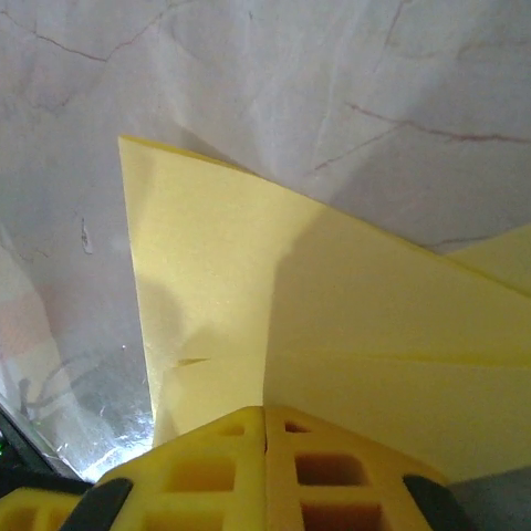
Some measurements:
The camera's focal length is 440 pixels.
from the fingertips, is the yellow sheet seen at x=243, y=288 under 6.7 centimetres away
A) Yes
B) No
A
